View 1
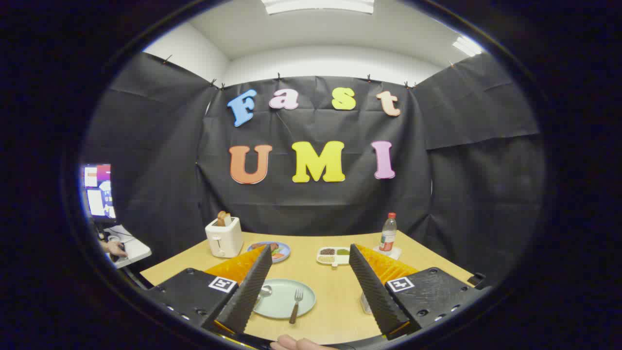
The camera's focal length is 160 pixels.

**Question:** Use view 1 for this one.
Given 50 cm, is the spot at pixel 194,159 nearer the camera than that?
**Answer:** Nope.

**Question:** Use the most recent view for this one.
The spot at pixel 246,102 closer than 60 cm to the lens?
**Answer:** Nope.

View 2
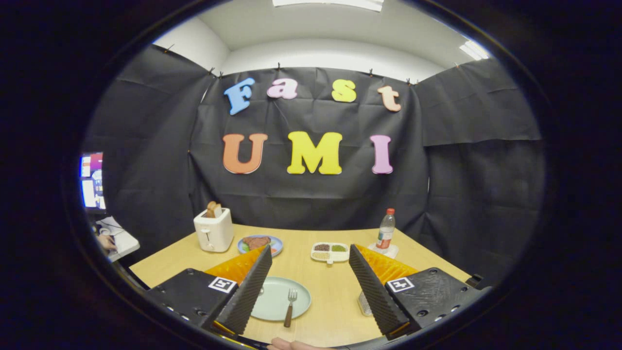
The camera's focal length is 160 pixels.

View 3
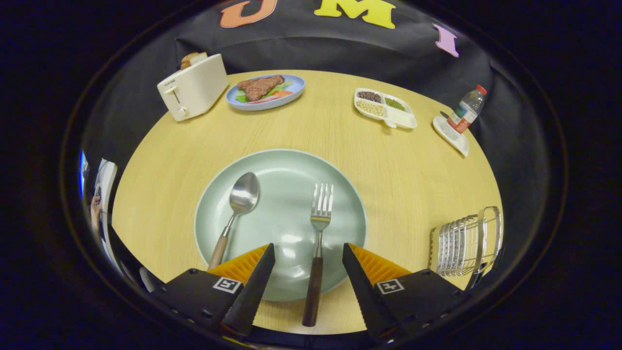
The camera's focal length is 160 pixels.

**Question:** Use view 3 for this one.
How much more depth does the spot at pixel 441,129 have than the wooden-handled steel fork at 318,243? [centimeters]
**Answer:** Roughly 15.7 cm.

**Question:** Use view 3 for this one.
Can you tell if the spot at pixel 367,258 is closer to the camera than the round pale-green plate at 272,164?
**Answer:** Yep.

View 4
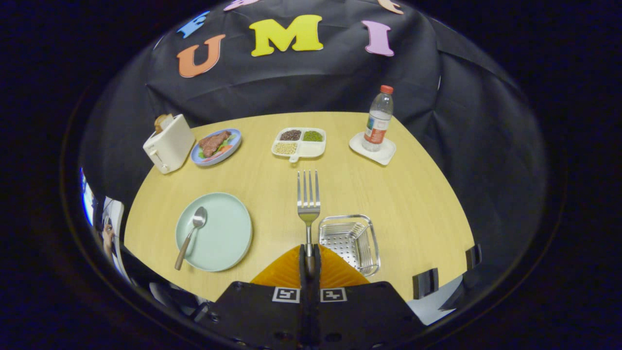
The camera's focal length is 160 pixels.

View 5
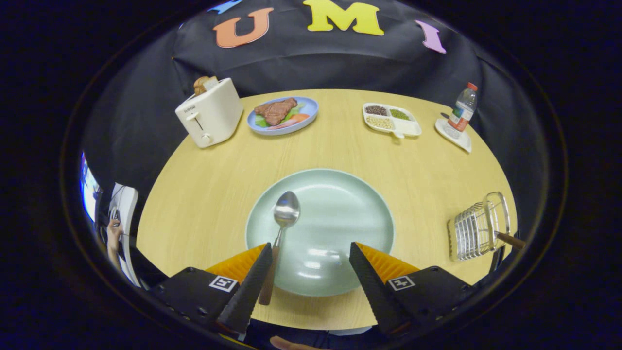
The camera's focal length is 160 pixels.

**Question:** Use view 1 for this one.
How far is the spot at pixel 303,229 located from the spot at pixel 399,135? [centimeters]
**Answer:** Roughly 106.0 cm.

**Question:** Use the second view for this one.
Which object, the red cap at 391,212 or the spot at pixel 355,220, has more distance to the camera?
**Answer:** The spot at pixel 355,220.

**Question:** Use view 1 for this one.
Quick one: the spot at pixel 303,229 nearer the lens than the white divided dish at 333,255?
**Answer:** Nope.

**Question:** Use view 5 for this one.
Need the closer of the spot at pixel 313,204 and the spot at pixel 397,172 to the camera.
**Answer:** The spot at pixel 313,204.

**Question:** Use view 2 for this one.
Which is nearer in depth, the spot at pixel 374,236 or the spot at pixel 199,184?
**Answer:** The spot at pixel 374,236.

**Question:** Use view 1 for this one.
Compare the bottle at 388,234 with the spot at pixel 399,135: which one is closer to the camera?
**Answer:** The bottle at 388,234.

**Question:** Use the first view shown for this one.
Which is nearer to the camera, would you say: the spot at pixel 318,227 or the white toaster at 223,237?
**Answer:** The white toaster at 223,237.

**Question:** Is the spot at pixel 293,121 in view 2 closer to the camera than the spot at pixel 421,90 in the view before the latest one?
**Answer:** Nope.

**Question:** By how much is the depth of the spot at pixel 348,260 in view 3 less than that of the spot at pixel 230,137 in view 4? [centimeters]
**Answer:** 38.7 cm.

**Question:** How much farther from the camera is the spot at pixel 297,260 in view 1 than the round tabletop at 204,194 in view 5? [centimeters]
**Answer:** 32.2 cm.

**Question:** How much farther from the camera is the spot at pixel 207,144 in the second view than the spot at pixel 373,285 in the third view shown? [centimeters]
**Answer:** 83.9 cm.

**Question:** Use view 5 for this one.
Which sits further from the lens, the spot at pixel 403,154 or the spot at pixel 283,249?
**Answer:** The spot at pixel 403,154.

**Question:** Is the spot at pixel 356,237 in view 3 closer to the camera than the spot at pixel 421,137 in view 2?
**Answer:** Yep.

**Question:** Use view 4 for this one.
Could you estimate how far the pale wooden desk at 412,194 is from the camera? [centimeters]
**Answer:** Roughly 33.3 cm.

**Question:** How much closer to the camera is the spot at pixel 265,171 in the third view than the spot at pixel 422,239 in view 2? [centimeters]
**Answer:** 68.1 cm.

